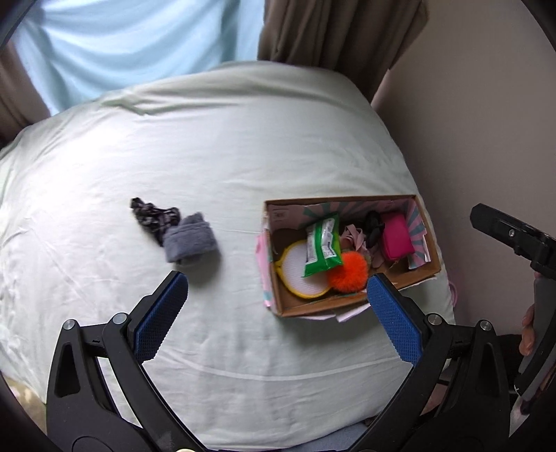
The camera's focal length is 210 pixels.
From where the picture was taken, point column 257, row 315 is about 35.6cm away.
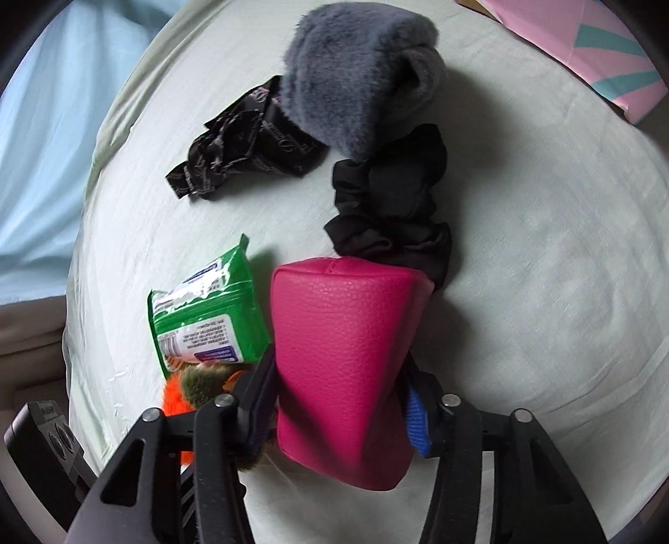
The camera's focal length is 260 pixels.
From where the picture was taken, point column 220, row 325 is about 13.6cm away.
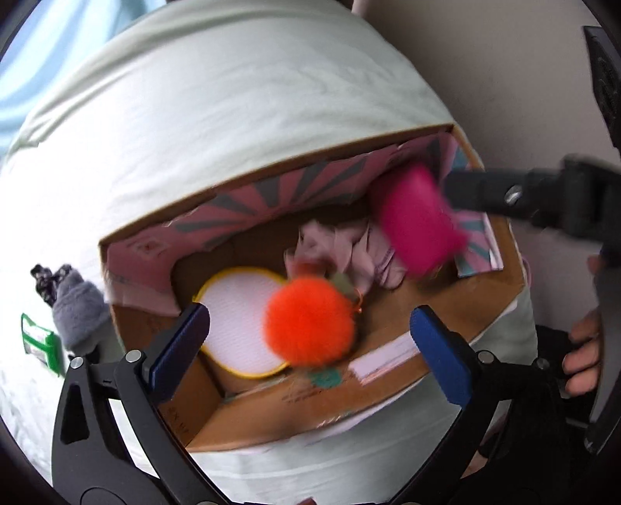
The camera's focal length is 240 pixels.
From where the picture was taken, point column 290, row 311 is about 17.4cm away.
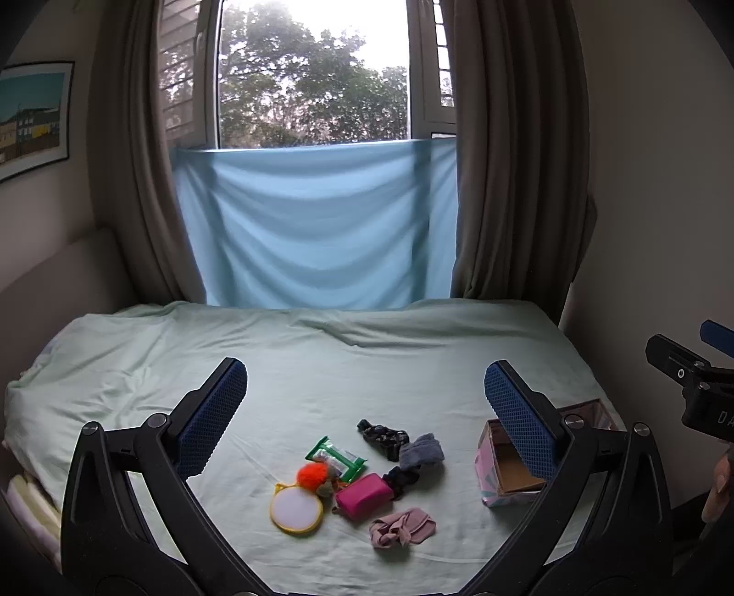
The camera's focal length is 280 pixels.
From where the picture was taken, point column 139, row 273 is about 107.7cm away.
